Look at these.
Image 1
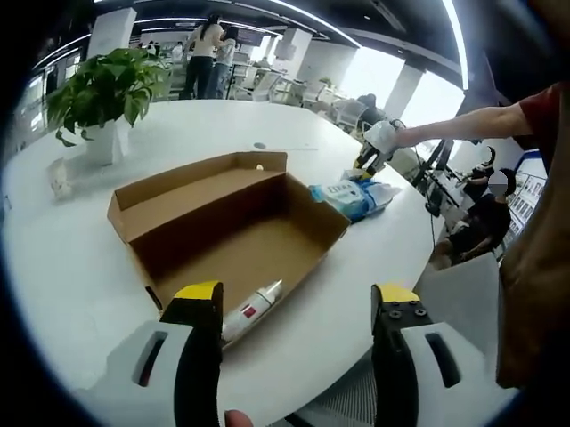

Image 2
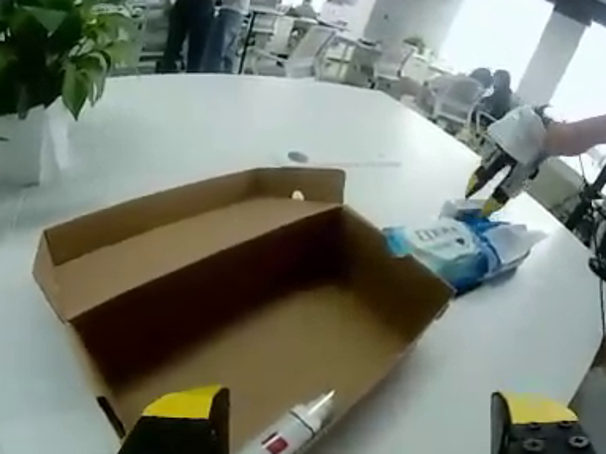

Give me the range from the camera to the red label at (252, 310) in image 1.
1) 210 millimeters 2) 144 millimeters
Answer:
1) 210 millimeters
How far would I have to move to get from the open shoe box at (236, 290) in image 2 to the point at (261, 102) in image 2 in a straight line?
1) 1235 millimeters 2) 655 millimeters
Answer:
2) 655 millimeters
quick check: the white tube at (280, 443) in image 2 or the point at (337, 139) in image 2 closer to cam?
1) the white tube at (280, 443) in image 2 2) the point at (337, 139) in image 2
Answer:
1) the white tube at (280, 443) in image 2
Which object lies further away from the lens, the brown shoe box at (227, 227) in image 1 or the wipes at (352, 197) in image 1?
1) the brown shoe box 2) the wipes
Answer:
2) the wipes
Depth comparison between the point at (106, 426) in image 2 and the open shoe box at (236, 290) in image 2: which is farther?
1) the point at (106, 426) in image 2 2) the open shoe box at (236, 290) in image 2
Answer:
2) the open shoe box at (236, 290) in image 2
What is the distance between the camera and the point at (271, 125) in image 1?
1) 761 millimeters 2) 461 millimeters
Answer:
1) 761 millimeters
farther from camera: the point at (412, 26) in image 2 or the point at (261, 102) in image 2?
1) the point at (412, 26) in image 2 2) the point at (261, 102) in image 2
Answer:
1) the point at (412, 26) in image 2
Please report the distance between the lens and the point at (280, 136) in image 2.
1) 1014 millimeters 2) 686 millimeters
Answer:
2) 686 millimeters
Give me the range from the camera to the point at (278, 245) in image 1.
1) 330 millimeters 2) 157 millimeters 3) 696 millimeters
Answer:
1) 330 millimeters
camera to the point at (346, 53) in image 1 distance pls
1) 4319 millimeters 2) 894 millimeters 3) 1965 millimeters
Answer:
1) 4319 millimeters
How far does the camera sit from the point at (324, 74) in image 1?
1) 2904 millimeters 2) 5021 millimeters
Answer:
2) 5021 millimeters
